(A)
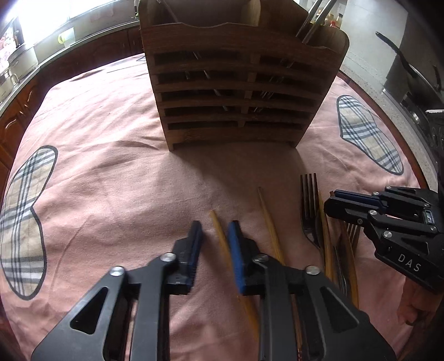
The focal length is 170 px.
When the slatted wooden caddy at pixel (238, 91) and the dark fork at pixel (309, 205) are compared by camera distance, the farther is the dark fork.
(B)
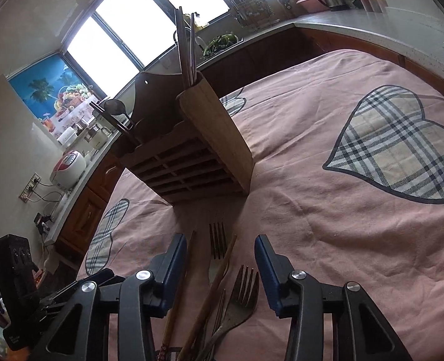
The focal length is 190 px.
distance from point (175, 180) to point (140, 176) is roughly 6 centimetres
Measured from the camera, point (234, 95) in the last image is 47 centimetres away.
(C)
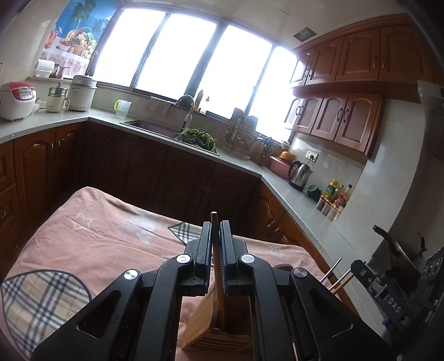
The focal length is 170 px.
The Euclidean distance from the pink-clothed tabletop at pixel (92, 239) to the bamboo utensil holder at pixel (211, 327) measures 30 centimetres.
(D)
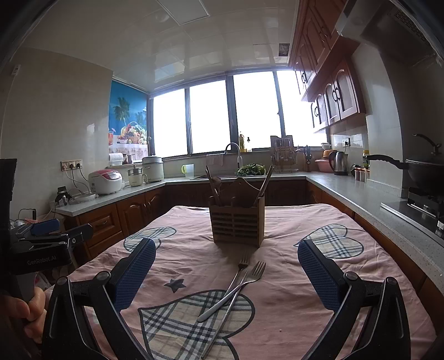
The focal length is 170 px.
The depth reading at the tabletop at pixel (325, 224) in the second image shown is 15 centimetres.
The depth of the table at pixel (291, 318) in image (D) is 19 centimetres.
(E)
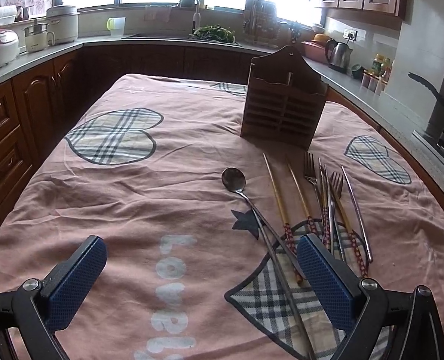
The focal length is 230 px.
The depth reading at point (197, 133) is 40 centimetres.
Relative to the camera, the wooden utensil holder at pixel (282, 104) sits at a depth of 39 centimetres.
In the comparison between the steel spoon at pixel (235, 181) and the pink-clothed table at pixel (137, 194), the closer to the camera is the pink-clothed table.
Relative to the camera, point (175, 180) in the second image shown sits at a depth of 25 centimetres.
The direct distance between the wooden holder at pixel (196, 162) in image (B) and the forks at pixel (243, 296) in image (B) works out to 14 centimetres.
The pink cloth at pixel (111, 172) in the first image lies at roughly 14 centimetres from the camera.
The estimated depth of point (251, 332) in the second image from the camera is 12 centimetres.
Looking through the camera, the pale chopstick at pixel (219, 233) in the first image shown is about 12 centimetres away.
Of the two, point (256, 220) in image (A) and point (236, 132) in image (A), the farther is point (236, 132) in image (A).
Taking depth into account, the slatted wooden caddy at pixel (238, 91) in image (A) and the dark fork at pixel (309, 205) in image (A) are 11 centimetres apart.
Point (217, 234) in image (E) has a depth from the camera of 24 centimetres.
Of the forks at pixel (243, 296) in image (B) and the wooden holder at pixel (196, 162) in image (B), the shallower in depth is the forks.
